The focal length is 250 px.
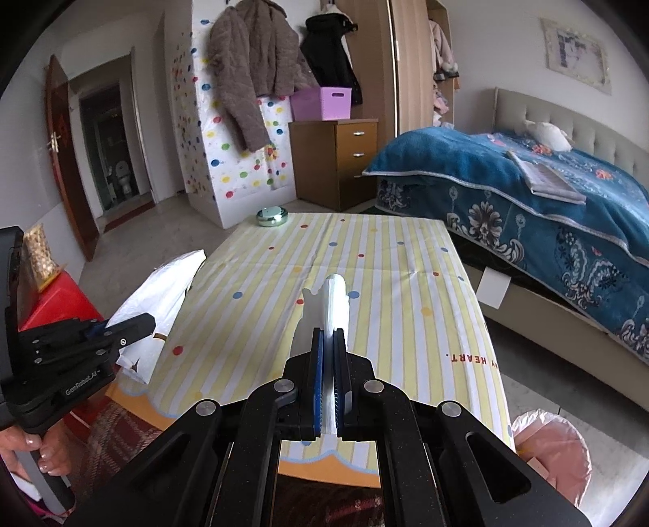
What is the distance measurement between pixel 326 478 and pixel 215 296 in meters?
0.257

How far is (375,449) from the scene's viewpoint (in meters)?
0.157

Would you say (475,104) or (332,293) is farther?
(475,104)

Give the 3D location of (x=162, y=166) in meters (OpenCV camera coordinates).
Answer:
(-1.783, -1.172, 2.068)

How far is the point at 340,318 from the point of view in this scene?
0.119 meters

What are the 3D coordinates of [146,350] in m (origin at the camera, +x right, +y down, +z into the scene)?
(-0.123, 0.051, 0.131)

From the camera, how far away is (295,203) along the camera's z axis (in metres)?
1.598

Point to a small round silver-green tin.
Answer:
(272,216)

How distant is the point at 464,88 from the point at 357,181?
1557 millimetres

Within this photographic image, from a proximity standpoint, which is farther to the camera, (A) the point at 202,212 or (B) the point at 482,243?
(A) the point at 202,212

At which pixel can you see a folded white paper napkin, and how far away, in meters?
(331, 308), 0.120 meters

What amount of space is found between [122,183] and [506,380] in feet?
16.418

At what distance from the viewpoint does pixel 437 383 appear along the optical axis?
19.8cm

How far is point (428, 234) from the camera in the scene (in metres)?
0.421

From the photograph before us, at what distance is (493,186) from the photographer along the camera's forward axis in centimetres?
38.7

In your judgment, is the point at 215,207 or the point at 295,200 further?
the point at 295,200

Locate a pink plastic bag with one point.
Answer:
(552, 446)

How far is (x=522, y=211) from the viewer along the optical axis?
14.78 inches

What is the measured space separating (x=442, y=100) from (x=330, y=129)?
1.261 m

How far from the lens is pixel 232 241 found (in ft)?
1.429
